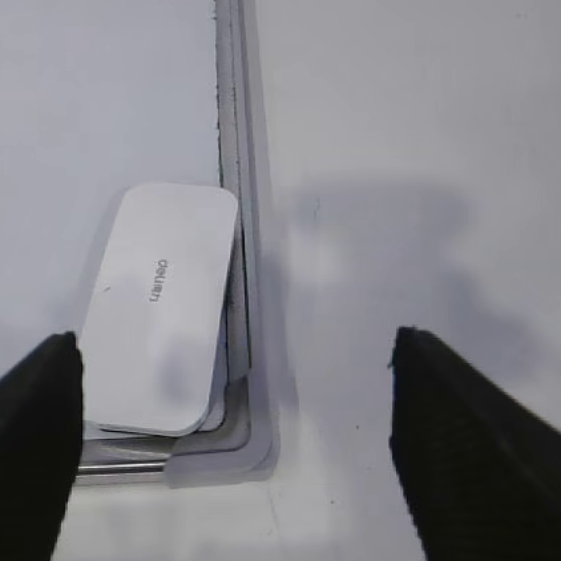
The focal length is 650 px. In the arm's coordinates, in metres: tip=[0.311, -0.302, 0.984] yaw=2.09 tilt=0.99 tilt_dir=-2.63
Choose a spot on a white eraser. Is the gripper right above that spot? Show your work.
White eraser: at (161, 322)
Spot straight below the gripper: (228, 529)
Gap right in the image ~ -0.030 m
Gap up in the image ~ 0.079 m
Image right, in the arm's axes = (cos(yaw), sin(yaw)) = (cos(2.09), sin(2.09)) = (-0.496, 0.868)
Image up, in the arm's axes = (-sin(yaw), cos(yaw)) = (-0.868, -0.496)
Move = gap right * image right + gap up * image up = -0.030 * (-0.496, 0.868) + 0.079 * (-0.868, -0.496) = (-0.054, -0.065) m
New position = tip + move = (0.311, -0.302) + (-0.054, -0.065) = (0.257, -0.367) m
Distance to move = sqrt((-0.054)**2 + (-0.065)**2) = 0.085 m
Lined up (within 0.02 m)? 0.085 >= 0.02, so no
